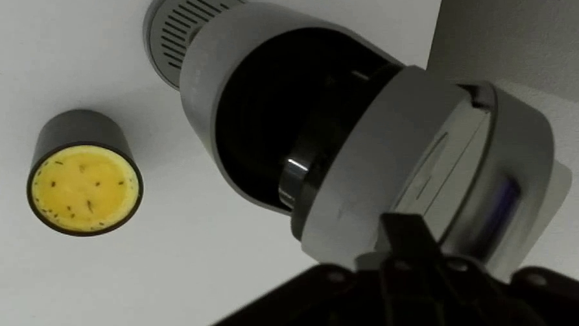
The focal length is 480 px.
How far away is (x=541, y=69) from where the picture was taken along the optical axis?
71.1 centimetres

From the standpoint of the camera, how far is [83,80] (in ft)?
1.586

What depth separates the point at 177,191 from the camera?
568 mm

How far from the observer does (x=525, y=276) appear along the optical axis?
116 mm

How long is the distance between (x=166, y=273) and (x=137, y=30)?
0.296 metres

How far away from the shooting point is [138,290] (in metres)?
0.600

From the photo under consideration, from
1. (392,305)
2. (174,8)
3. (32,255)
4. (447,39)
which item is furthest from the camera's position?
(447,39)

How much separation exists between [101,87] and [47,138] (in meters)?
0.078

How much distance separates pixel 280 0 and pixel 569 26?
430mm

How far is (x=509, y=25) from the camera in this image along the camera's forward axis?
74.4cm

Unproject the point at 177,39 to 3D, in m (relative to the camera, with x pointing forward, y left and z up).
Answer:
(0.477, 0.107, 0.118)

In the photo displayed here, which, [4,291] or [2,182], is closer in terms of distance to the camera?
[2,182]

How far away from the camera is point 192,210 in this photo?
0.584 meters

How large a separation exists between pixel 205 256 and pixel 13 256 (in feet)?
0.687

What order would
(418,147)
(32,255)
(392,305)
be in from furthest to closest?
(32,255), (418,147), (392,305)

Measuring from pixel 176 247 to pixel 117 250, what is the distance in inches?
2.66

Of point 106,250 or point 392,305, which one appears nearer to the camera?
point 392,305

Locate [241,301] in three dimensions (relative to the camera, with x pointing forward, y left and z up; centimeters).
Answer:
(66.7, 6.7, -19.6)

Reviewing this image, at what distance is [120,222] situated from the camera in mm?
450

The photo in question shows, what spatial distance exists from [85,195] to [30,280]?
0.188m

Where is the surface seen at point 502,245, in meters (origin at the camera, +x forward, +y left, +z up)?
(0.164, -0.076, -0.029)

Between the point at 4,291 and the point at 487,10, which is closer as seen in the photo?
the point at 4,291

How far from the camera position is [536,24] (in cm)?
70.4
